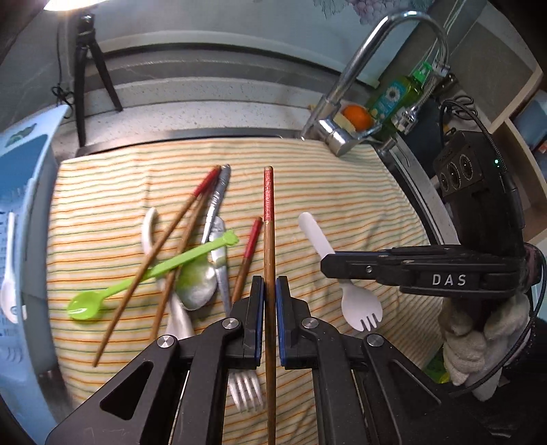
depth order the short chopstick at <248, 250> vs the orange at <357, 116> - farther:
The orange
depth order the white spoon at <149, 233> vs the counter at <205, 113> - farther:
The counter
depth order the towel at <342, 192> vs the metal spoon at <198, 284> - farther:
The towel
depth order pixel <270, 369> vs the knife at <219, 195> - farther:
The knife at <219, 195>
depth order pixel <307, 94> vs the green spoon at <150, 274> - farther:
Pixel <307, 94>
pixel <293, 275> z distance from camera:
20.2cm
